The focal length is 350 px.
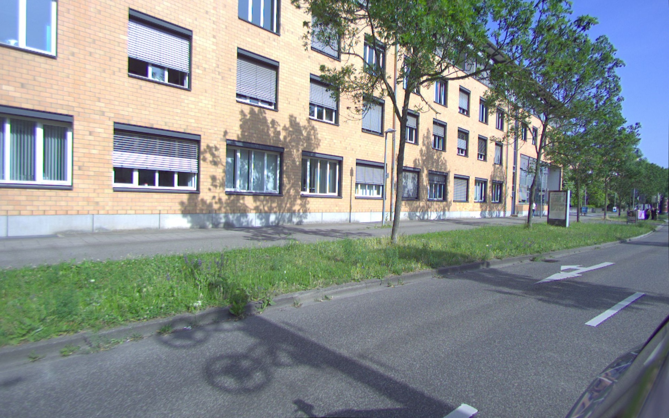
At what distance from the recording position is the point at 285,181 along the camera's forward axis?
15.3 m

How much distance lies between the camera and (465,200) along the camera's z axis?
2760 centimetres

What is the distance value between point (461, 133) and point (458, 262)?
71.6ft

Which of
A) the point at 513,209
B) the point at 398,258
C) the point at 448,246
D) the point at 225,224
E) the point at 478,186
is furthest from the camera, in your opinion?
the point at 513,209

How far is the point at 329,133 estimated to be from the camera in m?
17.1

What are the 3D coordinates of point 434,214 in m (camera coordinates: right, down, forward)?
(7.35, 0.64, 24.33)

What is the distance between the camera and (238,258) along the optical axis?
7083 millimetres

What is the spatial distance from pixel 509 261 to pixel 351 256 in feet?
14.9

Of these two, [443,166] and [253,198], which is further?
[443,166]

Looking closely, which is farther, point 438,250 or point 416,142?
point 416,142

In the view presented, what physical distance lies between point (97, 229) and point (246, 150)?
242 inches

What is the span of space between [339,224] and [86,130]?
400 inches

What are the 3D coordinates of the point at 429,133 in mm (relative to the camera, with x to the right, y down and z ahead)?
(6733, -4666, 23470)

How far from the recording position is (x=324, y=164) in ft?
58.2

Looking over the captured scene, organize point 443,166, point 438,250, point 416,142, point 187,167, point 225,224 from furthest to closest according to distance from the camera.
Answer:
point 443,166 → point 416,142 → point 225,224 → point 187,167 → point 438,250

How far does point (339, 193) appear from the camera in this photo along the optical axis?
18.0 metres

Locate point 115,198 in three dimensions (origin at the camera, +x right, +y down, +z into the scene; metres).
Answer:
(-6.71, -0.19, 10.80)

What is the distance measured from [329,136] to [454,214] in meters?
13.8

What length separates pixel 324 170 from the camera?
17786 millimetres

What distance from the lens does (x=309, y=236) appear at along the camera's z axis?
11355 mm

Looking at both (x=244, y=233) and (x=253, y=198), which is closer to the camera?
(x=244, y=233)

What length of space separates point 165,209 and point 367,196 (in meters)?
10.6

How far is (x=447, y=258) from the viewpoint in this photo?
8.33m
